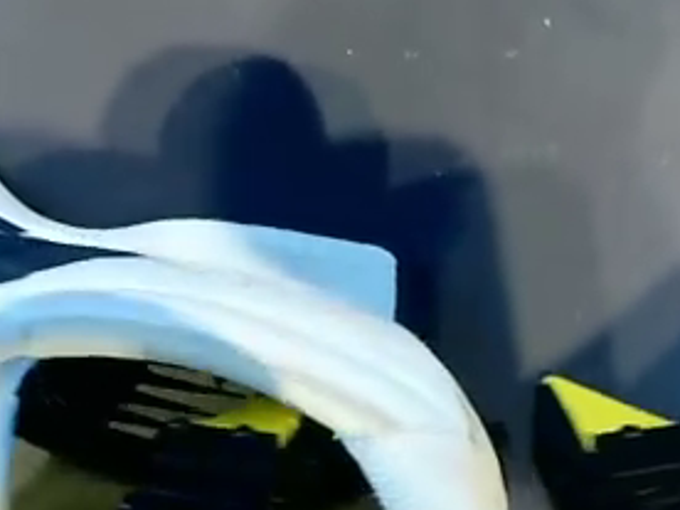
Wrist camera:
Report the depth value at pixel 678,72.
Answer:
~17.1 centimetres.
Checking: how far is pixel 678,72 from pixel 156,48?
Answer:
~19.9 centimetres.
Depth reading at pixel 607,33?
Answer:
~16.5 centimetres.
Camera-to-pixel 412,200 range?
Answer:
~16.7 centimetres.
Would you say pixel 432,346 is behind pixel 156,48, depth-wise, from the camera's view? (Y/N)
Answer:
Y.
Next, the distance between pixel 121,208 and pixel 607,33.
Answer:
~18.4 centimetres.
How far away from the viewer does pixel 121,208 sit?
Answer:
~15.7 centimetres.
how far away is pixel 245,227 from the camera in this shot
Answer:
~15.7 centimetres.
